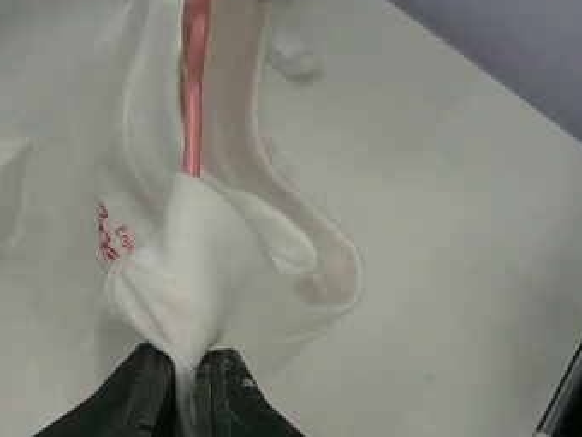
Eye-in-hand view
Query: Is pixel (569, 167) less than 130 cm from the camera?
Result: yes
Query: Guess how far pixel (247, 302) is from the lens.
Result: Pixel (247, 302) sits about 16.1 cm away.
Query: Work out how far pixel (401, 47) is from the camera's viewpoint.
Result: It's roughly 76.9 cm from the lens.
Query: Guess how far pixel (62, 341) is from the lens.
Result: Maybe 46.0 cm.
Query: How much greater is the camera distance to pixel (572, 431) than to pixel (122, 192)?
Result: About 38.3 cm further away.
Query: Pixel (401, 47) to pixel (572, 431), how far?
Result: Best guess: 43.0 cm.
